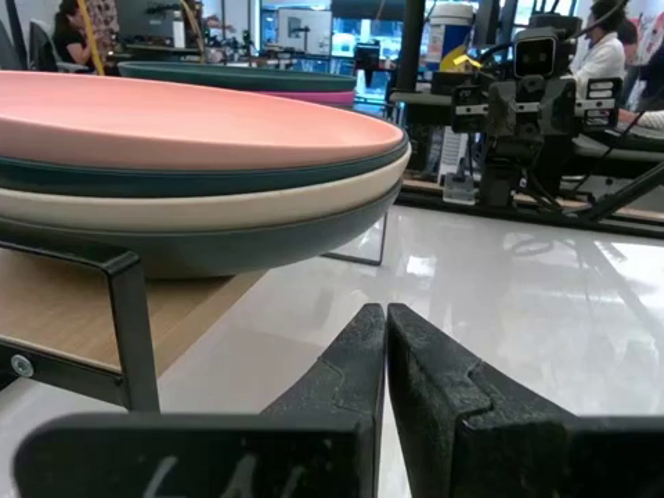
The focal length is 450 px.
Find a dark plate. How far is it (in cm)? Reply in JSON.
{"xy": [237, 78], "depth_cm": 30.2}
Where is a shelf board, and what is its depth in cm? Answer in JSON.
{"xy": [31, 299], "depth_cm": 13.5}
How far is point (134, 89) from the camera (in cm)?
25.2
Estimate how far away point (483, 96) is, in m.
0.557
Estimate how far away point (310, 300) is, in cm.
45.3
